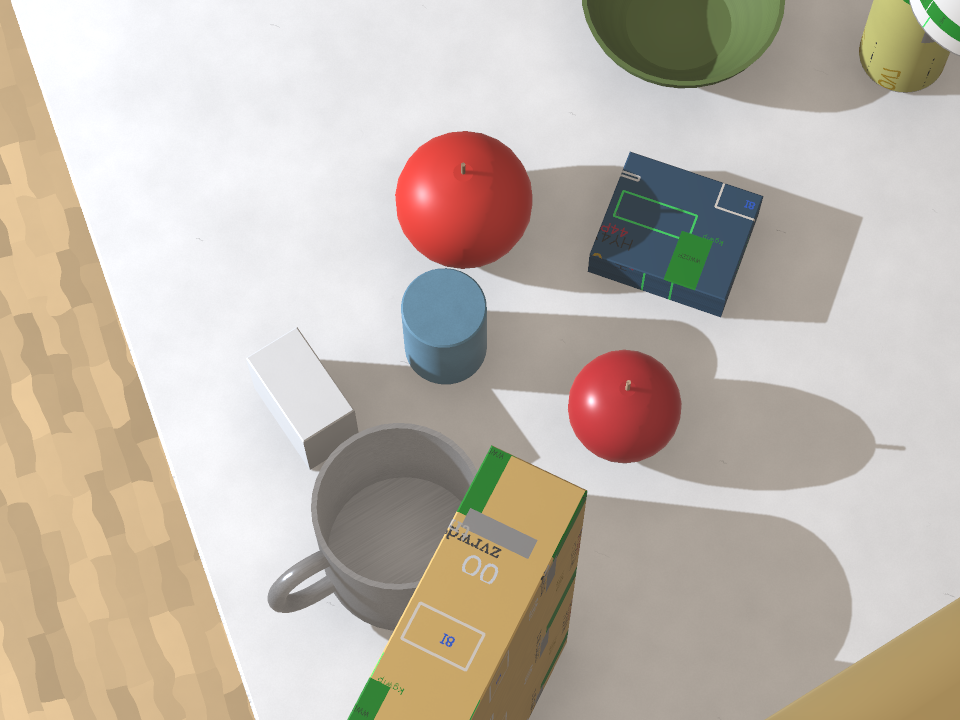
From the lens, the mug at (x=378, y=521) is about 1.26 metres away.
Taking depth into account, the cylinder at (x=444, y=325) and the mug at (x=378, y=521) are 0.12 metres apart.
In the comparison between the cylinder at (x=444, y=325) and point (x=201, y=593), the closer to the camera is the cylinder at (x=444, y=325).
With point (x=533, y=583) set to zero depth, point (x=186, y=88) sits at 0.40 metres.
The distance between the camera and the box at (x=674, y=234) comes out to 1.29 metres.
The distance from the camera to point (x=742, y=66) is 1.32 metres.
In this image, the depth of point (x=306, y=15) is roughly 1.38 metres.
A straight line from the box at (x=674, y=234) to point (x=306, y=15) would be 0.27 metres long.
